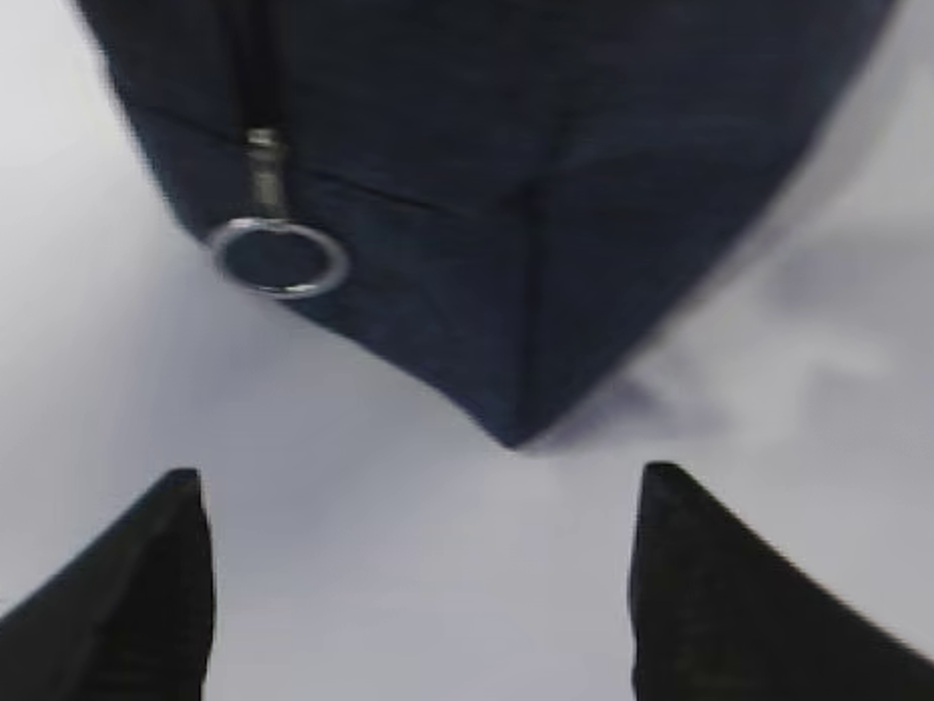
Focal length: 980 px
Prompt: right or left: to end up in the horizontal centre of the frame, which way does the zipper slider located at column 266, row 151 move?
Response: Right.

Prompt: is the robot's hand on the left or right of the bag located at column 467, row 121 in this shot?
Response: Left.

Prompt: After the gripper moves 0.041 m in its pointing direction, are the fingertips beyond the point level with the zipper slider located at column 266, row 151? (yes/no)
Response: No.

